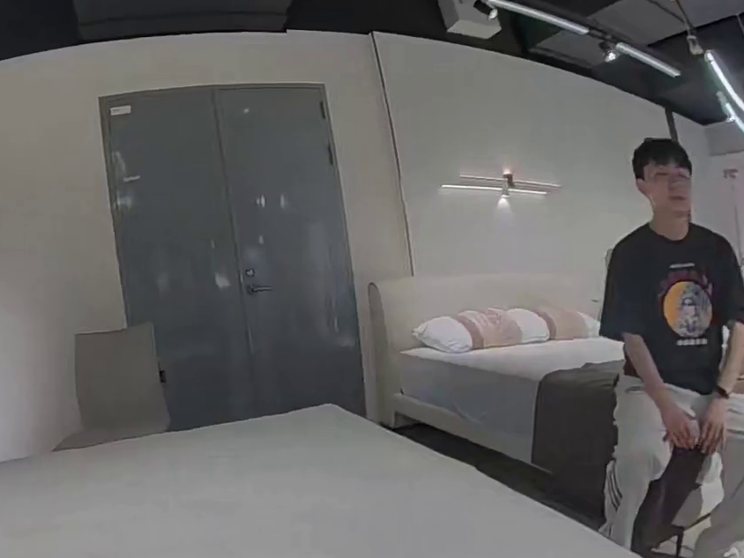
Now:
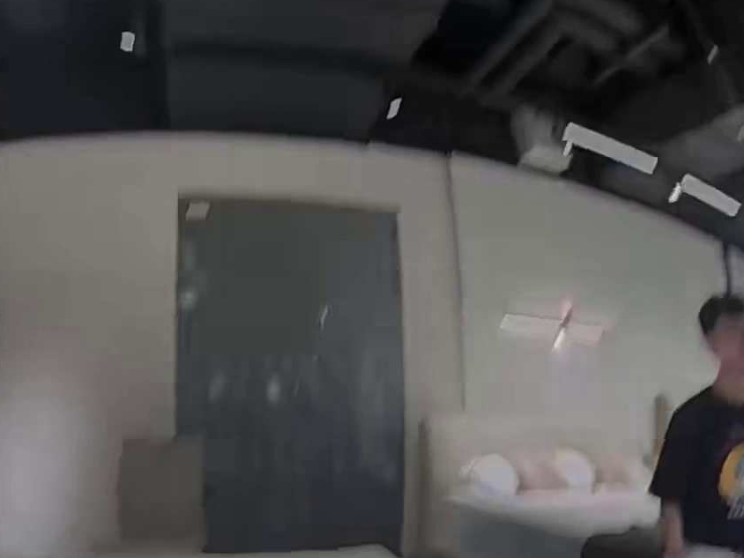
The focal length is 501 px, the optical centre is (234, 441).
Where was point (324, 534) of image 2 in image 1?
[289, 411]
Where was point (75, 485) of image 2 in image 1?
[39, 400]
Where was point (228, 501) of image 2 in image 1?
[187, 383]
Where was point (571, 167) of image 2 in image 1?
[500, 34]
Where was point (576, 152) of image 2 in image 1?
[504, 17]
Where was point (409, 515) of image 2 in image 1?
[368, 375]
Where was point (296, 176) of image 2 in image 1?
[216, 65]
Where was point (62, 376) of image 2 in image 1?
[9, 296]
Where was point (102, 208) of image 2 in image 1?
[24, 125]
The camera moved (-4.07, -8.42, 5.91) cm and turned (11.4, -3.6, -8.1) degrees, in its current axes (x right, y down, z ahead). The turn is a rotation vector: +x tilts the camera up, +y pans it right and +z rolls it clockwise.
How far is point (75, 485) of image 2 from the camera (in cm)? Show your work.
Match in image 1: (39, 400)
Lens distortion: too large to triangulate
Depth: about 290.3 cm
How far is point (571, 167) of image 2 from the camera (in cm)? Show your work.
Match in image 1: (500, 34)
Lens distortion: too large to triangulate
Depth: about 313.6 cm
